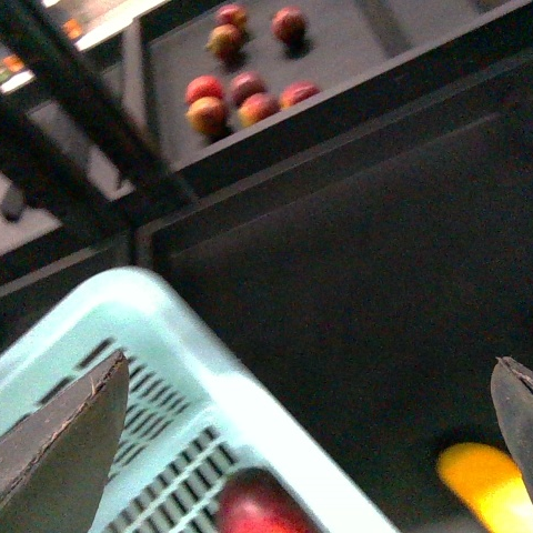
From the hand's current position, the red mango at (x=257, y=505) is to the left.
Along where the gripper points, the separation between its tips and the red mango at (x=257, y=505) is 13 centimeters.
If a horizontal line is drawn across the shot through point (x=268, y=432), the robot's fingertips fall above it.
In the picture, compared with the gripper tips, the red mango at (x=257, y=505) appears lower.
